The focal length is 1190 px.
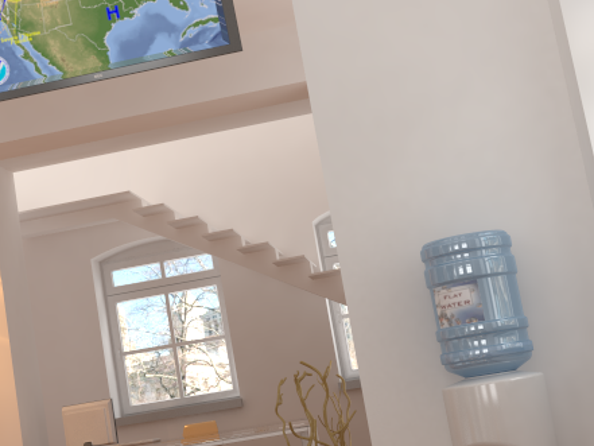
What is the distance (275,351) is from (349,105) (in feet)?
21.6

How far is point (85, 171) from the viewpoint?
12209 mm

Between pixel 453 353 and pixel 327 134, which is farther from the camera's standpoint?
pixel 327 134

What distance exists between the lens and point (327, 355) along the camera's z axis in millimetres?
11716

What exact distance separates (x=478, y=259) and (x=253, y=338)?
23.3 ft

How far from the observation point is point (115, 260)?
12.4 m

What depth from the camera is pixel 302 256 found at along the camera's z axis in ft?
35.2

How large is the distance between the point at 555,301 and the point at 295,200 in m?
6.79

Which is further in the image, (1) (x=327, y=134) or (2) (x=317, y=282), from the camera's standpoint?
(2) (x=317, y=282)

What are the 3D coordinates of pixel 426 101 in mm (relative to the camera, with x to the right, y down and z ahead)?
(578, -546, 5426)

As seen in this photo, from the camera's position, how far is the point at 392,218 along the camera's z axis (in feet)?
17.6

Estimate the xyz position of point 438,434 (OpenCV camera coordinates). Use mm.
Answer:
(605, 910, 5246)

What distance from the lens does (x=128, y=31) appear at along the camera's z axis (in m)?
5.51

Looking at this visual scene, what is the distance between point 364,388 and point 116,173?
287 inches

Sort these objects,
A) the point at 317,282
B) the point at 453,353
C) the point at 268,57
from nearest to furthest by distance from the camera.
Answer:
the point at 453,353, the point at 268,57, the point at 317,282

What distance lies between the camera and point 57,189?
40.1 feet

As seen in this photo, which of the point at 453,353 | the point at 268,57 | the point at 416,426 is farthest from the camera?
the point at 268,57

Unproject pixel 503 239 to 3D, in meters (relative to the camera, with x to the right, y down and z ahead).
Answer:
(0.83, 0.06, 4.95)

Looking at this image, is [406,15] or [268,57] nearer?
[406,15]

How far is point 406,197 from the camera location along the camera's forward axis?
5383 millimetres

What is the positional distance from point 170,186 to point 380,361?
277 inches

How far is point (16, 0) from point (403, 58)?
5.98 feet

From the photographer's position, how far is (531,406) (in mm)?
4806
